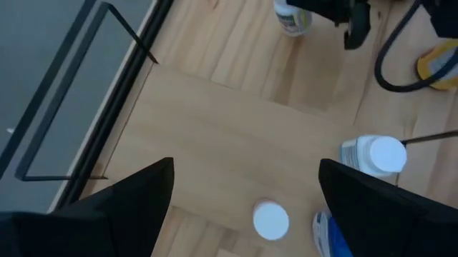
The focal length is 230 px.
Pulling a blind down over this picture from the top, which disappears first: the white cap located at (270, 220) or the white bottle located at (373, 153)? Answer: the white bottle
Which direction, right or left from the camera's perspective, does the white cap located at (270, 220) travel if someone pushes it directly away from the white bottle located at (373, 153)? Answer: left
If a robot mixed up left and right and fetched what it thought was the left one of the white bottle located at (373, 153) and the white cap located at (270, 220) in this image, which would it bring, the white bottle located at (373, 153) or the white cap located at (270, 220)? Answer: the white bottle
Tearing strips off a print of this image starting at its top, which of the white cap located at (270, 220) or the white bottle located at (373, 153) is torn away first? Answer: the white bottle
